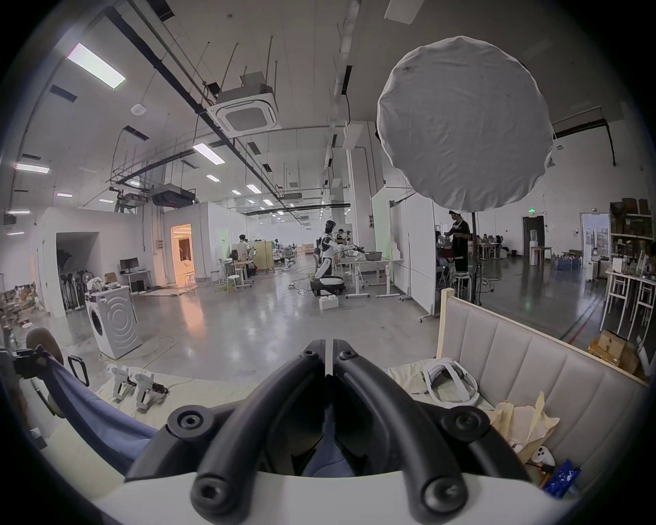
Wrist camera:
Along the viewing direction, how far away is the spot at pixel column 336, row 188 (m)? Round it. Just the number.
7.32

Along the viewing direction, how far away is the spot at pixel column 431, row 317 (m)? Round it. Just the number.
2.46

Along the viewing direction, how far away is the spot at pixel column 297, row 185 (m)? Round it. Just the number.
7.64

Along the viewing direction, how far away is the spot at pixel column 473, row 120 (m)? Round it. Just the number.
0.48

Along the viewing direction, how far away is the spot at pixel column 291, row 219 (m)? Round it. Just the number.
7.28

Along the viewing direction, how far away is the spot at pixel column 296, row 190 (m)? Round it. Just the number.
7.65

